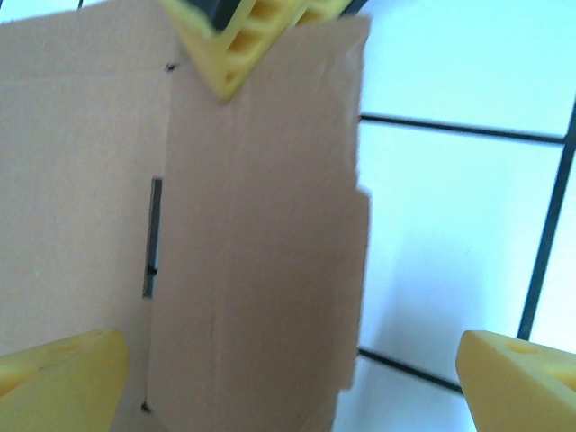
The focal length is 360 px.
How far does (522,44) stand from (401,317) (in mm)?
117

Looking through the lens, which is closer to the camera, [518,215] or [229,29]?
[229,29]

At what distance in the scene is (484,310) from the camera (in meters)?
0.132

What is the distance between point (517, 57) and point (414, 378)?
0.132m

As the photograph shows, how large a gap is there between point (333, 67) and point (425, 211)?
0.072 m

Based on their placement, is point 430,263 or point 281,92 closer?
point 281,92

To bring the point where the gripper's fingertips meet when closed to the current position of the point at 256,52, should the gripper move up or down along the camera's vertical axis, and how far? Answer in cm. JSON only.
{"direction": "up", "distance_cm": 8.6}

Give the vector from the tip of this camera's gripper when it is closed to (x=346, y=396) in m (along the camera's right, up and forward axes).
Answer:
(0.024, -0.040, 0.053)

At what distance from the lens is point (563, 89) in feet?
0.428

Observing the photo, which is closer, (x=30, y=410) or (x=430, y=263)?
(x=30, y=410)

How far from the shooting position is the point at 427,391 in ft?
0.444

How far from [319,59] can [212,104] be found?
48 millimetres

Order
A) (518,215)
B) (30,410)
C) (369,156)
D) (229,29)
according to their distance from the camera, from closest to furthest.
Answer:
(30,410)
(229,29)
(518,215)
(369,156)

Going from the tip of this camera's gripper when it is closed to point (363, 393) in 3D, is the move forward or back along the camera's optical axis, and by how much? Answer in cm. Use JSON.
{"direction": "forward", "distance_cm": 5.0}

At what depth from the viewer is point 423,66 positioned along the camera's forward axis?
15.1 cm

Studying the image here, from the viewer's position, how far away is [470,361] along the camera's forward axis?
0.089 metres

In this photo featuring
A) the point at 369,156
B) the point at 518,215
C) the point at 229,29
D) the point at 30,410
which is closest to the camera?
the point at 30,410

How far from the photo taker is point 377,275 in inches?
5.83

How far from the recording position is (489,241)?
0.439ft

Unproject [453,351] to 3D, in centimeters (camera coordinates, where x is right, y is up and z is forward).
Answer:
(6.3, -5.1, 13.4)

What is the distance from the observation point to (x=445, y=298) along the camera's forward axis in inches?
5.40

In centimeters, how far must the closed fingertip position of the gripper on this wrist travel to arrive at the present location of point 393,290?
6.6

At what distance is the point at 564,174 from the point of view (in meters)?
0.127

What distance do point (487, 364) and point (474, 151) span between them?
8.8cm

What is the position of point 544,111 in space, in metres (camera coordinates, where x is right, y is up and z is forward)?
(0.097, 0.040, 0.132)

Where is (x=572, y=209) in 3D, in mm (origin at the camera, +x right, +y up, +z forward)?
(102, 3, 125)

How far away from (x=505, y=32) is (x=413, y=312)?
11.7 cm
